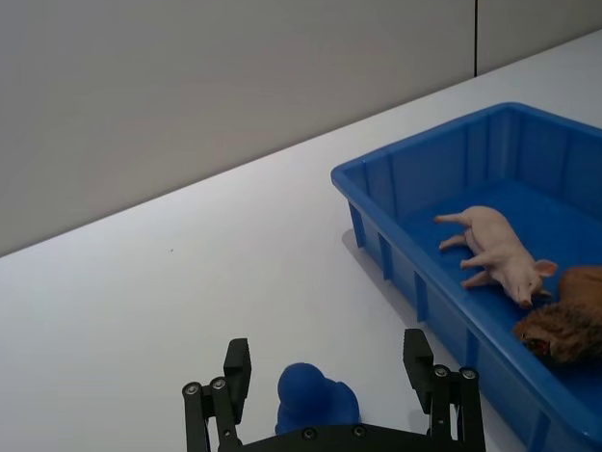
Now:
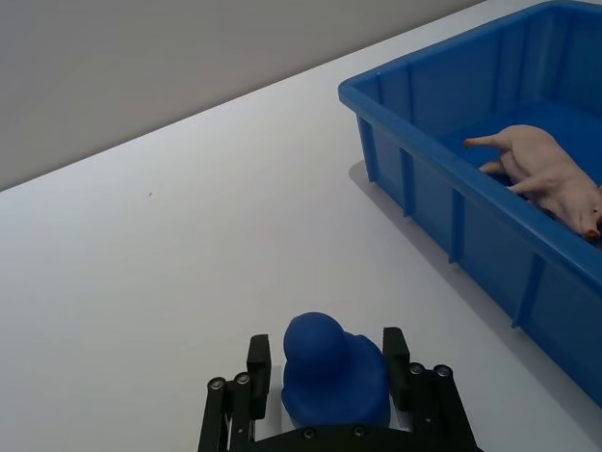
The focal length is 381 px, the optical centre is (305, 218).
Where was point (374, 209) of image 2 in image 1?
[360, 271]
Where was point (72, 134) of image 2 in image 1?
[105, 192]
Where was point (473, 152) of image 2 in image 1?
[442, 227]
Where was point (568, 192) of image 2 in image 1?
[511, 267]
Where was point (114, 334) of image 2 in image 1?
[140, 374]
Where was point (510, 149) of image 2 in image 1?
[470, 227]
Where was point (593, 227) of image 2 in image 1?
[527, 298]
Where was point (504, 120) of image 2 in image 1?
[473, 196]
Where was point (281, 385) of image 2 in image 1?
[275, 422]
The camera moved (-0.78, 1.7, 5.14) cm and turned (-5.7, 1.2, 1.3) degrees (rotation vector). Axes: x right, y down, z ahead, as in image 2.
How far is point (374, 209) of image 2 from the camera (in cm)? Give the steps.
Match in image 1: (360, 271)
Lens distortion: small
Without the rotation = (360, 271) rotated by (5.7, -1.2, -1.3) degrees = (352, 232)
Parallax in y = 232 - 209 = 23 px
Pixels from centre = 232 - 218 = 14 px
Depth = (focal length * move down - pixels from centre * move ahead) / parallax = (381 * 1.7 - 14 * 5.14) / 23 = (647.7 - 71.96) / 23 = 575.74 / 23 = 25.0 cm
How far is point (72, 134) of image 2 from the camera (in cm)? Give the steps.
Match in image 1: (105, 192)
Lens distortion: small
Without the rotation = (105, 192) rotated by (5.7, -1.2, -1.3) degrees = (91, 158)
Parallax in y = 158 - 134 = 24 px
Pixels from centre = 158 - 218 = -60 px
Depth = (focal length * move down - pixels from centre * move ahead) / parallax = (381 * 1.7 - (-60) * 5.14) / 24 = (647.7 - (-308.4)) / 24 = 956.1 / 24 = 39.8 cm
